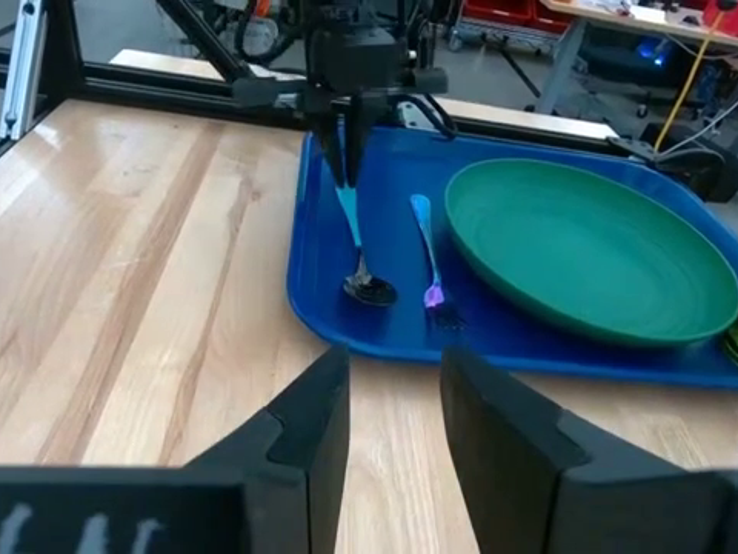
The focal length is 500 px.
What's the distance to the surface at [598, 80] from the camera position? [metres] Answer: It's about 2.920 m away.
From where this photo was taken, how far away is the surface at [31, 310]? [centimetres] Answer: Around 30.4 cm.
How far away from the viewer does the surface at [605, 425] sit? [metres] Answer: Its depth is about 0.322 m.
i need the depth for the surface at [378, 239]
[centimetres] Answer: The surface at [378, 239] sits about 43.0 cm away.
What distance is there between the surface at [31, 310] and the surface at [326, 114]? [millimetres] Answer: Estimated: 257 mm.
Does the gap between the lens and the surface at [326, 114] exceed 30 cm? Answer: yes
